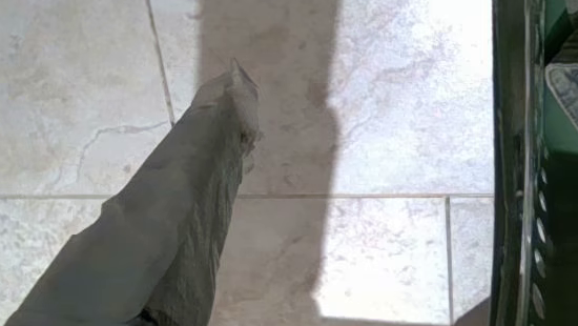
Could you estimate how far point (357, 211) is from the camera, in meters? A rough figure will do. 0.54 m
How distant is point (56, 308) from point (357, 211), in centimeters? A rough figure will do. 46 cm
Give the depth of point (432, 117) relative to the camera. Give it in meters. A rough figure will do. 0.49 m
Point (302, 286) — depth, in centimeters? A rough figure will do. 58 cm
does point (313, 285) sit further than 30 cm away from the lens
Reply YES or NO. YES
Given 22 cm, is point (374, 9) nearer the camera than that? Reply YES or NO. NO
